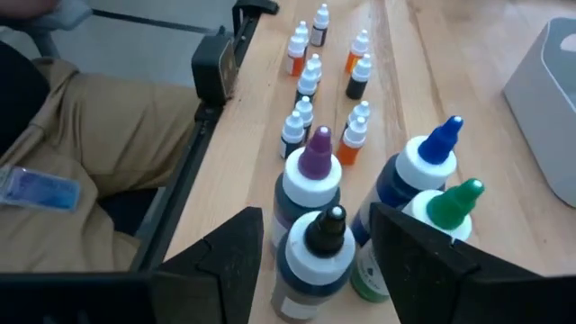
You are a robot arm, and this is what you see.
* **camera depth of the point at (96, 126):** 22.2 inches
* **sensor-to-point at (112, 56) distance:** 63.3 inches
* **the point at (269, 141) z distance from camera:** 10.6 inches
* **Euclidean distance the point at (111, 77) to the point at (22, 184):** 11.5 inches
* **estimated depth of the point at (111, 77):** 25.4 inches
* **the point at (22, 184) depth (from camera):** 18.1 inches
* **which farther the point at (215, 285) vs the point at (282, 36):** The point at (282, 36)
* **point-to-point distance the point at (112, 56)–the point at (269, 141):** 68.8 inches
